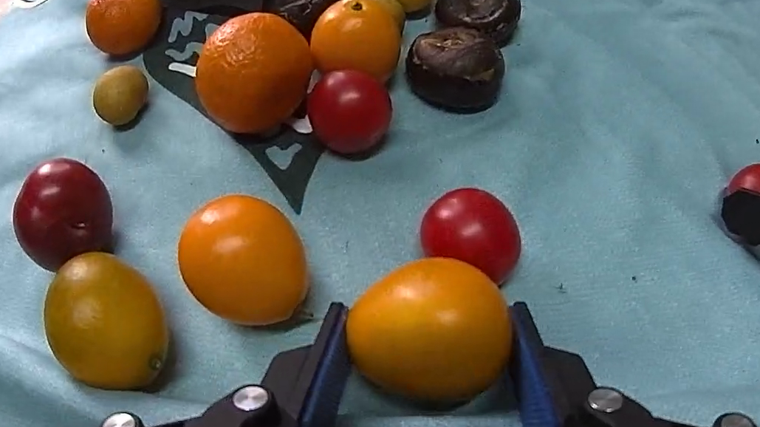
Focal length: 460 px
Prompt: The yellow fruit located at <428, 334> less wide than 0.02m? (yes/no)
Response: no

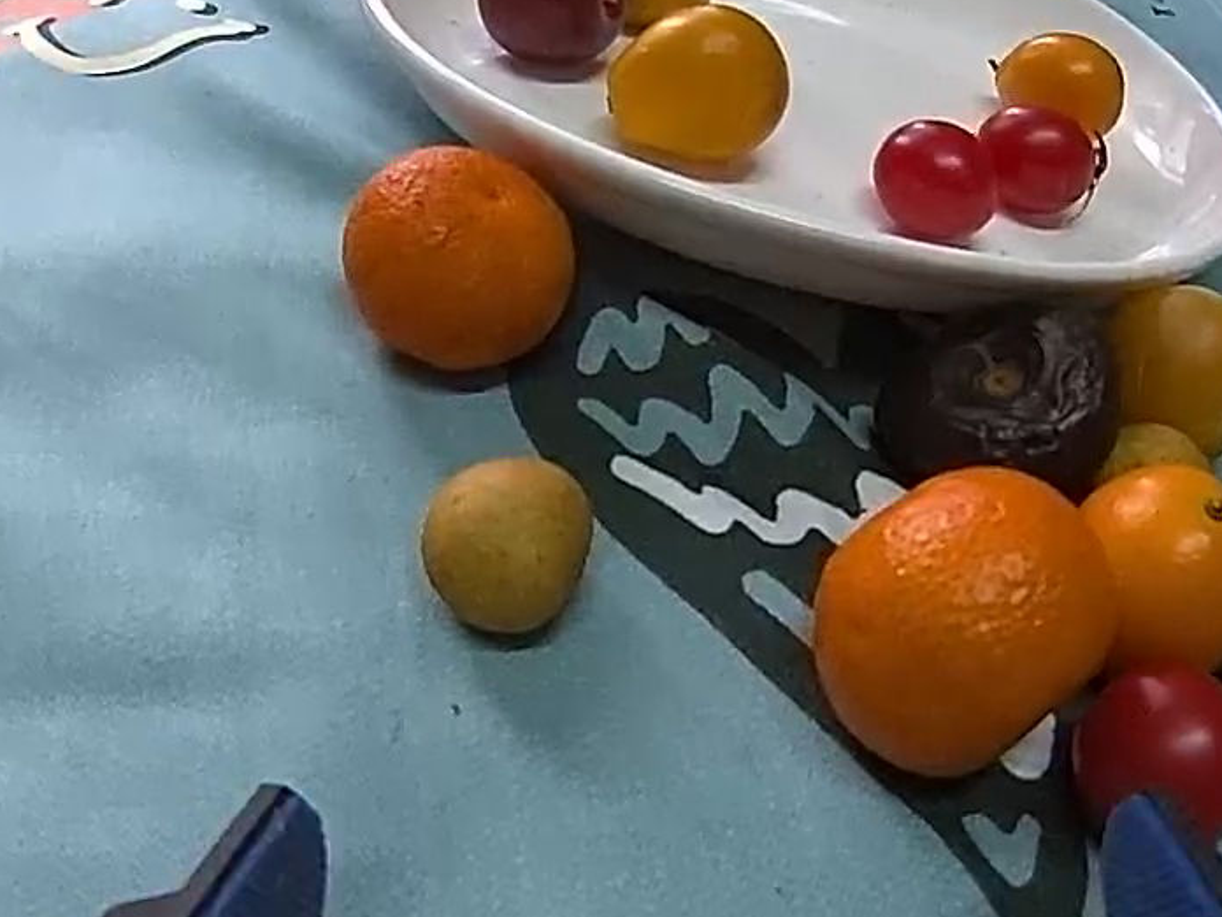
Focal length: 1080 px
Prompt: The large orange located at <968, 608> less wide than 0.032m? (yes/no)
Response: no

